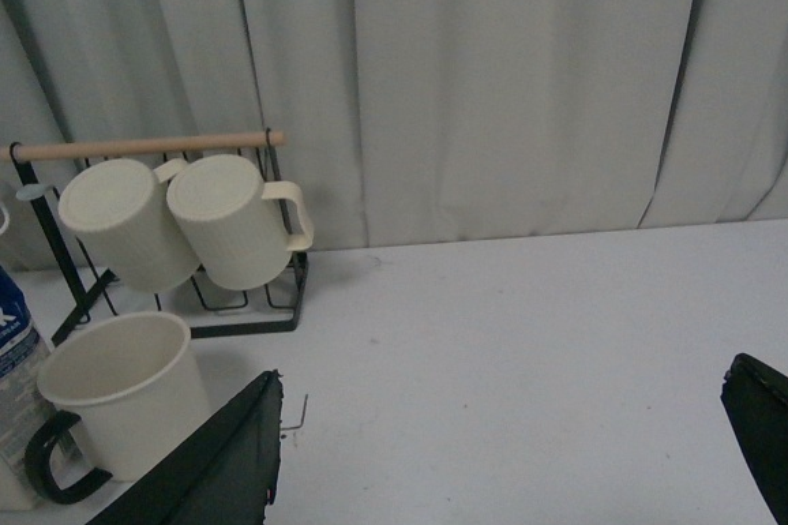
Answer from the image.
What does the cup at pixel (x=222, y=203) measure across? In mm, please. A rough figure will do. Number only. Answer: 97
What distance is the cup at pixel (x=222, y=203) from the camera at? In mm, please. A rough figure will do. Number only. Answer: 427
